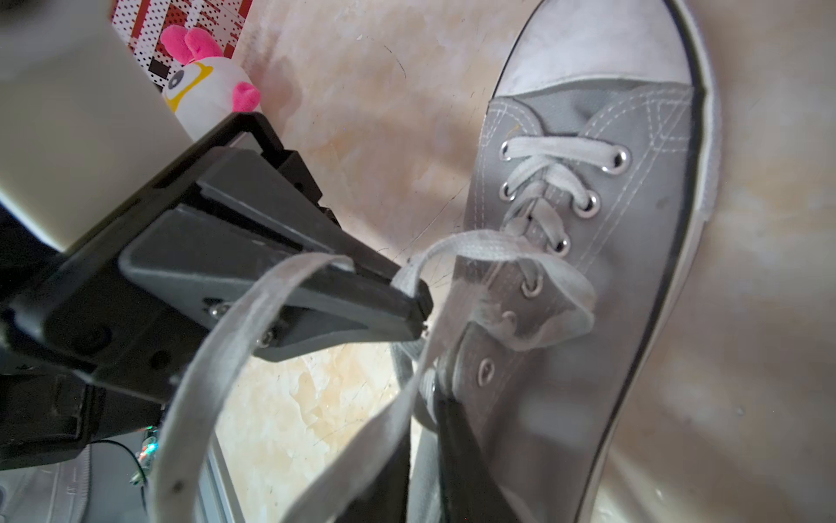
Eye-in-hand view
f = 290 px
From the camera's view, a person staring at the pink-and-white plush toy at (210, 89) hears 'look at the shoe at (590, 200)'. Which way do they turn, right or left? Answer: right
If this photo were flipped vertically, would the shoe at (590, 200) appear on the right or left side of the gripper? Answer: right
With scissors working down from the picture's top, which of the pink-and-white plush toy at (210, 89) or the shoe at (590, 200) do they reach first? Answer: the pink-and-white plush toy
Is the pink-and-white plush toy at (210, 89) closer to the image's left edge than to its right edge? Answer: yes
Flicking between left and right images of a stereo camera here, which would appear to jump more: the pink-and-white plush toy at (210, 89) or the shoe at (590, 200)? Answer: the shoe
